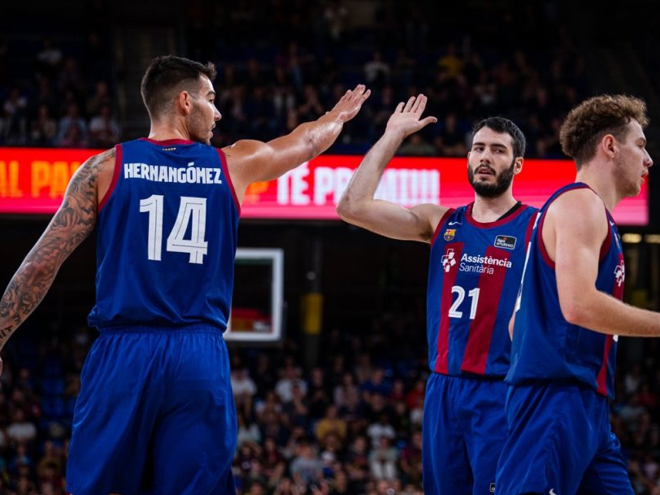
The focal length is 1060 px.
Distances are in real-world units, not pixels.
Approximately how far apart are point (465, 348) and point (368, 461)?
34.6 ft

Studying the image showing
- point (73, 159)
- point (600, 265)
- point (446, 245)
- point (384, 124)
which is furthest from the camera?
point (384, 124)

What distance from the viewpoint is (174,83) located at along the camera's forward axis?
4.83 metres

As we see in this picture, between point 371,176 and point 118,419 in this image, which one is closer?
point 118,419

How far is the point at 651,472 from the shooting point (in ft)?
54.2

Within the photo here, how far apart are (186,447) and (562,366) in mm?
1570

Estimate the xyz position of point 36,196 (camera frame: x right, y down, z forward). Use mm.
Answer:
(-4379, -763, 15836)

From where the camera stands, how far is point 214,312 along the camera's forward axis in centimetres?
461

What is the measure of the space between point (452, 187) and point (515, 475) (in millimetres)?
12275

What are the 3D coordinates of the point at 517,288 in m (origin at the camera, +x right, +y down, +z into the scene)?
(1.04, 0.23, 5.90)

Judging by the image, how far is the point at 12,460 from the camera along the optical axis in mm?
15789

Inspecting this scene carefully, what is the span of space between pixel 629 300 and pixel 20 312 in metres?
19.0

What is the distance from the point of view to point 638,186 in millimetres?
4547

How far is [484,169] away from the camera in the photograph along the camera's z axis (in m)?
6.12

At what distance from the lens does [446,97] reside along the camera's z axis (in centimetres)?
2053

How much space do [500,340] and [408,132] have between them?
1.34 m

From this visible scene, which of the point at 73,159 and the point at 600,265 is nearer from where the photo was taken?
the point at 600,265

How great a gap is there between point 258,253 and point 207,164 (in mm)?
12309

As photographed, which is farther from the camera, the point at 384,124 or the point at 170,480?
the point at 384,124

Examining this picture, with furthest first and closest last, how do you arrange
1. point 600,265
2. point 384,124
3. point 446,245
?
1. point 384,124
2. point 446,245
3. point 600,265

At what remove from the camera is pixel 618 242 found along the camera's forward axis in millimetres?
4383

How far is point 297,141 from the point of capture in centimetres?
523

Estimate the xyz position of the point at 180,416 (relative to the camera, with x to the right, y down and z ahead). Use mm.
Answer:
(-618, 701, 4406)
